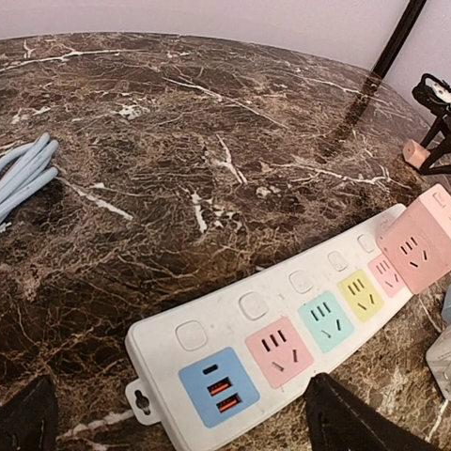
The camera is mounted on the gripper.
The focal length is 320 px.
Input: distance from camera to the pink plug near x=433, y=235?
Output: around 18.4 cm
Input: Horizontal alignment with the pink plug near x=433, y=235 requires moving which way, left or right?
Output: right
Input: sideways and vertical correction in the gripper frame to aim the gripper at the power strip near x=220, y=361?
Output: 1.9 cm right / 4.1 cm down
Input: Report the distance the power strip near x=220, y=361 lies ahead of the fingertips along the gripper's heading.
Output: around 5.3 cm
